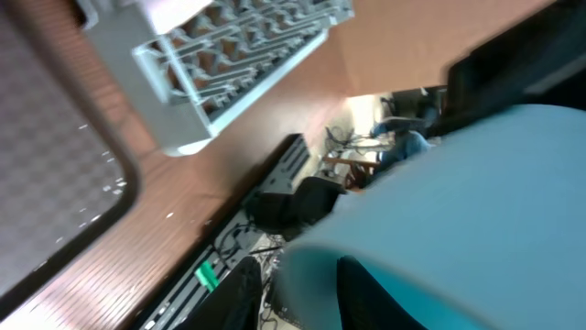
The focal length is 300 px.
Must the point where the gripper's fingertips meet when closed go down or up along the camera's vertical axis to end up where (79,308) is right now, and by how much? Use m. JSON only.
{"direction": "down", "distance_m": 0.112}

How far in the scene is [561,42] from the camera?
0.305ft

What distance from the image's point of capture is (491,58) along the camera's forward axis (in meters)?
0.130

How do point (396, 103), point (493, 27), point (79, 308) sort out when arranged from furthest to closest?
1. point (396, 103)
2. point (493, 27)
3. point (79, 308)

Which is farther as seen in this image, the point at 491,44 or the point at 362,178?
the point at 362,178

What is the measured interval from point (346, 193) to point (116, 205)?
28.2cm

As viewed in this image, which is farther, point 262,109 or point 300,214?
point 262,109

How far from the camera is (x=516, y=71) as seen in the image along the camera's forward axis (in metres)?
0.094

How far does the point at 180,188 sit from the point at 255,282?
1.111 feet

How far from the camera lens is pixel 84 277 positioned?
0.304 m

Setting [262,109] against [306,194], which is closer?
[306,194]

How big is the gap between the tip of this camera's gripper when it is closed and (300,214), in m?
0.293

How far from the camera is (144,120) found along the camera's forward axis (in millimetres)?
350

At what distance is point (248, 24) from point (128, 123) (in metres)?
0.259

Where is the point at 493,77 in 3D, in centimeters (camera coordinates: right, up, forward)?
(8.5, 3.8, 12.6)

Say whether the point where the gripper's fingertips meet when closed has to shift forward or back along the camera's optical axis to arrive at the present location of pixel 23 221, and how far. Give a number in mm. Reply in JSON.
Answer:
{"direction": "forward", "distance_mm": 166}

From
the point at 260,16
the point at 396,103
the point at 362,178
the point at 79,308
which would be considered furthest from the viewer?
the point at 396,103

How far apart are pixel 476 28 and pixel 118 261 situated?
81.3 cm

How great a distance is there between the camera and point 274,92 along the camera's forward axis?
0.576 m

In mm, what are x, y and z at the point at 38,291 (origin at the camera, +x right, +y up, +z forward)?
(-231, -114, 265)

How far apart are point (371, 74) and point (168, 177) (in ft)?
2.158

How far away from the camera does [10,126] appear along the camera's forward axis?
0.836ft

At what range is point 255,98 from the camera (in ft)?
1.588

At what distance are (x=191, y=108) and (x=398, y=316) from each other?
0.955 ft

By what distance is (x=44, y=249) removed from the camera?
27.3 cm

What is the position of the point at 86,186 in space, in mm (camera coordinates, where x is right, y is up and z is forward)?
(-215, -22, 303)

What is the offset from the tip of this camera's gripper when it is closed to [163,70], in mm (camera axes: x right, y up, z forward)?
(-137, 133, 214)
